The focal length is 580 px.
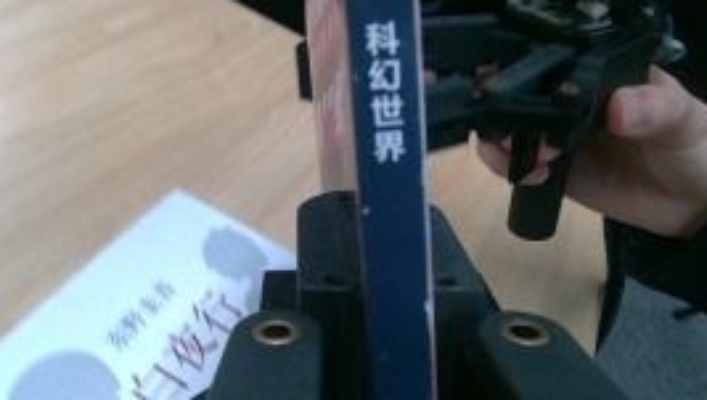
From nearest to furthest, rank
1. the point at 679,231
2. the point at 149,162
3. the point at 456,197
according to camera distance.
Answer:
1. the point at 679,231
2. the point at 149,162
3. the point at 456,197

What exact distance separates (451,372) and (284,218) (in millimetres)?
280

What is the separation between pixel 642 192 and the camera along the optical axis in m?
0.291

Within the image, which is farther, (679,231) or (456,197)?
(456,197)

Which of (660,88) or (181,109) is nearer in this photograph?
(660,88)

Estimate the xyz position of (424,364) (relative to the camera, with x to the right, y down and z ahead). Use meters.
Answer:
(0.008, 0.019, 0.067)

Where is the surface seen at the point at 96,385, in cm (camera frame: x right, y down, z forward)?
(-9.4, 6.8, 20.2)

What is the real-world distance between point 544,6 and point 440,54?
4.4cm

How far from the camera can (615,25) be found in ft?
0.745

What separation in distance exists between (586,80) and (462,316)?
0.498 feet

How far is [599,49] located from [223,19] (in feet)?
1.205

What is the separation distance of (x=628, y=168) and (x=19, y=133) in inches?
13.20

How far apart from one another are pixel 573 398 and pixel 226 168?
0.325 metres

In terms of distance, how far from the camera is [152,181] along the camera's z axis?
1.106ft

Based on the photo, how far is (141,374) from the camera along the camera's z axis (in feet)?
0.693

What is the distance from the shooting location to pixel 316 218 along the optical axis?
0.098 meters

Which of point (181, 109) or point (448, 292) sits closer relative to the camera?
point (448, 292)

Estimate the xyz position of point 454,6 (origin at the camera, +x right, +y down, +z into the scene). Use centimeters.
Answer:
(4.5, -8.8, 26.7)

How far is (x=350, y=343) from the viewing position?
0.077 meters

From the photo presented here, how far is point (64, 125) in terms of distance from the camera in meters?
0.346

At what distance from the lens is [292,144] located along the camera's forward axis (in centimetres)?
40.8

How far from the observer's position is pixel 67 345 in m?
0.207

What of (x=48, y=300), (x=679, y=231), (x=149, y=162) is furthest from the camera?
(x=149, y=162)
